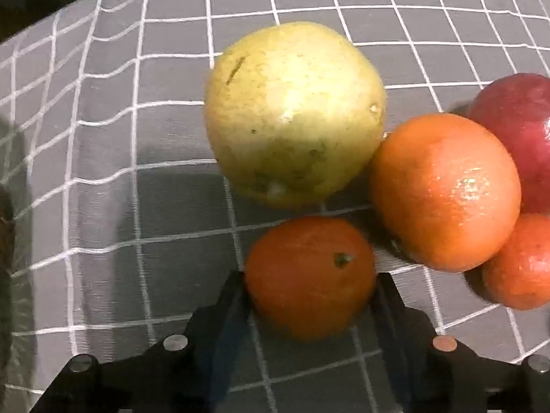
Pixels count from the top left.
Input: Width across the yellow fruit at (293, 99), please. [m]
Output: 0.060
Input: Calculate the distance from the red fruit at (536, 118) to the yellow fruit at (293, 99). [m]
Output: 0.101
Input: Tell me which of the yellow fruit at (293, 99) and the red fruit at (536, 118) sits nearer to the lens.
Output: yellow fruit
